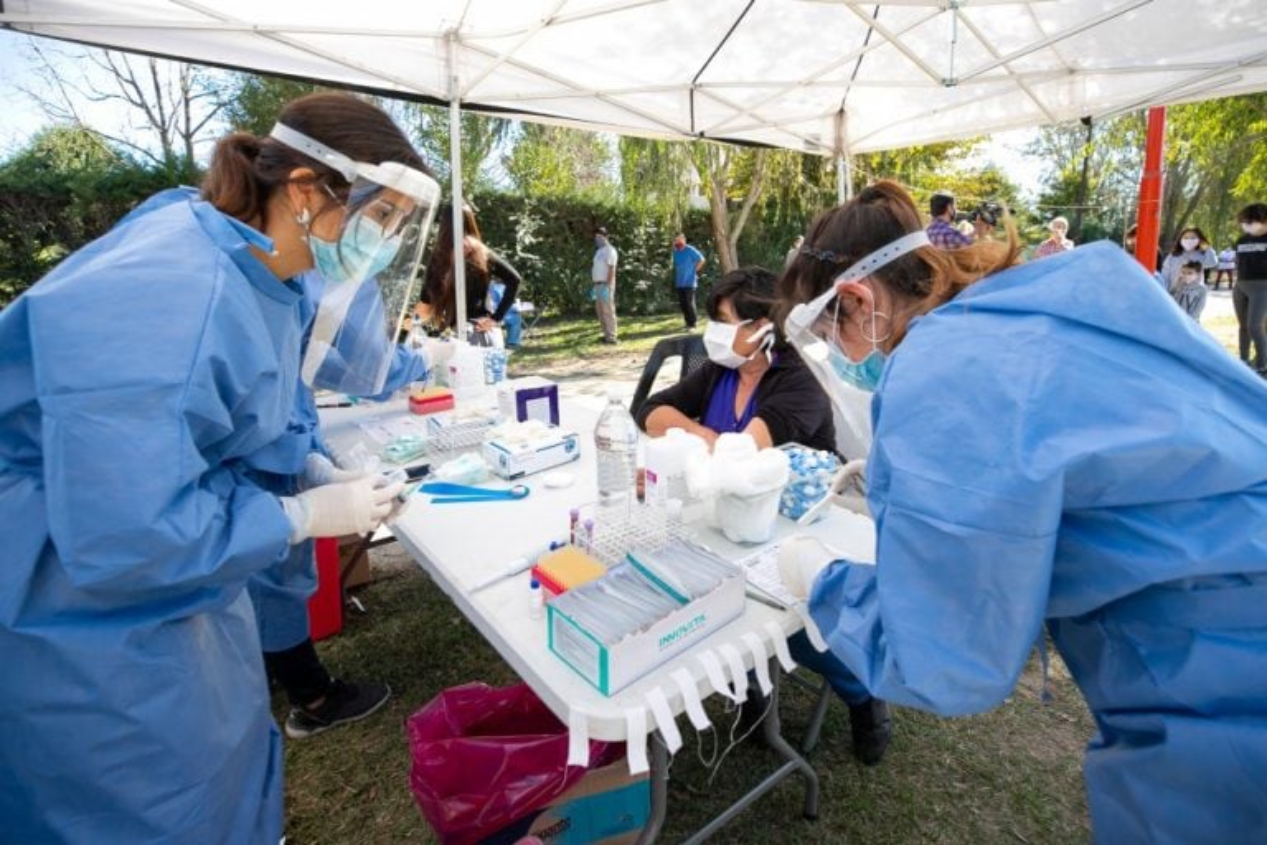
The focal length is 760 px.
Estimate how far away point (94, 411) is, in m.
0.770
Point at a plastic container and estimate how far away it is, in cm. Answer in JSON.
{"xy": [616, 454], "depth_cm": 131.7}
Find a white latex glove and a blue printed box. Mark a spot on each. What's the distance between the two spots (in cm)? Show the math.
White latex glove: pixel (342, 507), depth ~ 109.0 cm
Blue printed box: pixel (644, 642), depth ~ 86.0 cm
Difference in the image plane ~ 44.8 cm
Depth difference = 109.0 - 86.0 = 23.0 cm
Distance = sqrt(difference in the image plane**2 + depth difference**2) = sqrt(44.8**2 + 23.0**2) = 50.4 cm
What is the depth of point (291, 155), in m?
1.020
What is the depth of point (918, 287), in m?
0.986
